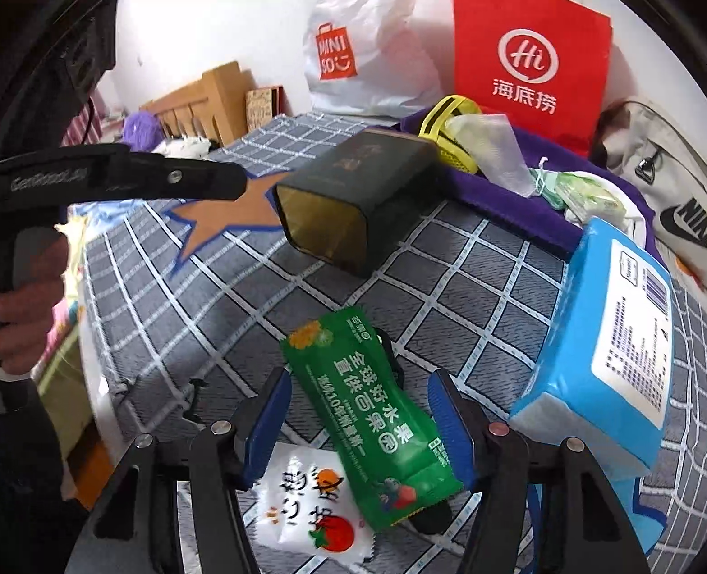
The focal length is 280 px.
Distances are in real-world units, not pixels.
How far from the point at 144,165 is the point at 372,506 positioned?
0.568 feet

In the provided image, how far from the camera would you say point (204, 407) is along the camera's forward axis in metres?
0.143

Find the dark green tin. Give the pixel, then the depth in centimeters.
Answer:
(355, 199), 15.3 centimeters

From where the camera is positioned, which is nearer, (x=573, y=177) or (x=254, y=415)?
(x=254, y=415)

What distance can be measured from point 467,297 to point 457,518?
0.457 feet

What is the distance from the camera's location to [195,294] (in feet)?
0.654

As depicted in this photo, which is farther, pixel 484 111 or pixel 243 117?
pixel 243 117

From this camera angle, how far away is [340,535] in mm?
95

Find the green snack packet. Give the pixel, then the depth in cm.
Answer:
(377, 424), 12.5 cm

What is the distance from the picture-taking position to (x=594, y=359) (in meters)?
0.085

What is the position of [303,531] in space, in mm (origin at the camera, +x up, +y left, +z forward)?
(-122, 26, 97)

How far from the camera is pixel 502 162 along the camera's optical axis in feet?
0.760

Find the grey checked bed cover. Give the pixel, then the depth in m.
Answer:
[467,275], 0.189 m

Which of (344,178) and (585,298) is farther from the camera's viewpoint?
(344,178)

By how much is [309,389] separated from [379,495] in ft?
0.227

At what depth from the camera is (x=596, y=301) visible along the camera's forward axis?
10.2cm

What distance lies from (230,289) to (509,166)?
0.287 metres

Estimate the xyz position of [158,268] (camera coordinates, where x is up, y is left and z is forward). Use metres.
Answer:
(0.021, 0.195, 0.227)

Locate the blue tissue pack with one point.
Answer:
[612, 348]

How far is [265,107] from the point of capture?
2.272ft

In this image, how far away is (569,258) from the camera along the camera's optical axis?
0.186 meters
